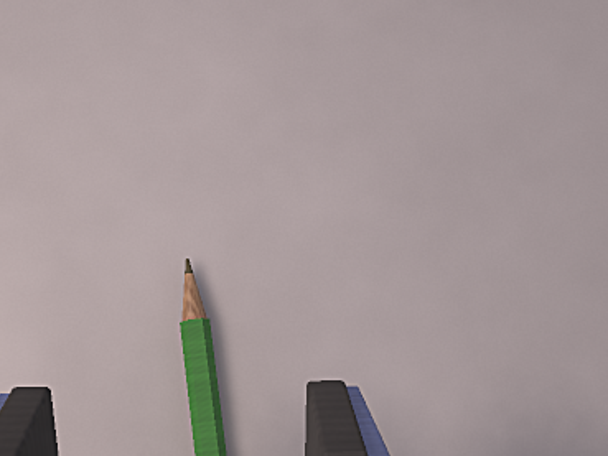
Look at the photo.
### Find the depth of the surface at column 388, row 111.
9.9 inches

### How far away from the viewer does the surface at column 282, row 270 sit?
9.1 inches

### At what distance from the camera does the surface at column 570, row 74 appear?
10.4 inches

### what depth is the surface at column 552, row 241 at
9.7 inches

